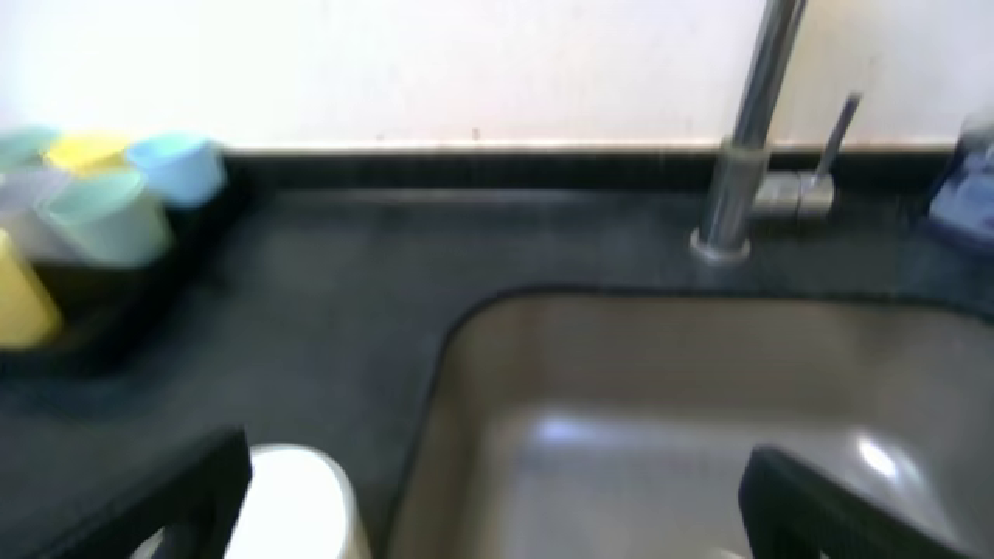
(1) Working leftmost-first in the camera view, which should be grasped before the other, the faucet at (750,193) or the yellow cup at (28,312)?
Solution: the yellow cup
(2) Listing them left to right as the camera sees them, which should I name first, the yellow cup at (28,312) or the faucet at (750,193)?
Solution: the yellow cup
(3) If you index the photo as a matrix with rows counted from the top, does the faucet at (750,193) sit in an earlier row than the yellow cup at (28,312)?
Solution: yes
